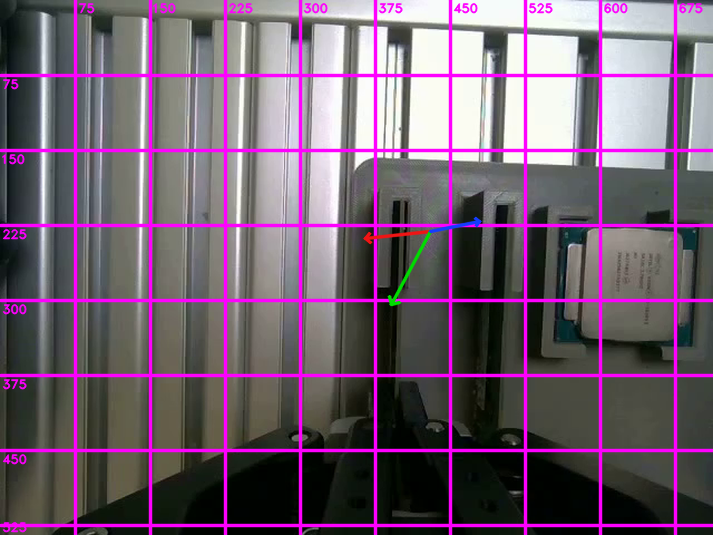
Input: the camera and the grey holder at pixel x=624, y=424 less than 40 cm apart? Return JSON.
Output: {"value": true}
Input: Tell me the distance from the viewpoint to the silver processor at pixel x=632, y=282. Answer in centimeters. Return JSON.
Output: {"value_cm": 16.1}
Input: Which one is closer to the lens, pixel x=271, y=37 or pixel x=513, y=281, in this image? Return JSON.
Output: {"value": "pixel x=513, y=281"}
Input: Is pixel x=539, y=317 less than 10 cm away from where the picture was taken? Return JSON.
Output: {"value": false}
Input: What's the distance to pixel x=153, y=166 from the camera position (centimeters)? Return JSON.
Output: {"value_cm": 18.0}
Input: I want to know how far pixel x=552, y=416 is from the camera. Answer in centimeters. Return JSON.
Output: {"value_cm": 17.6}
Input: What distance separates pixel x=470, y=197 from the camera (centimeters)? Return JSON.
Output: {"value_cm": 16.7}
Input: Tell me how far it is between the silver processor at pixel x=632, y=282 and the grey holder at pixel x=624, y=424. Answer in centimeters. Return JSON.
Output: {"value_cm": 6.1}
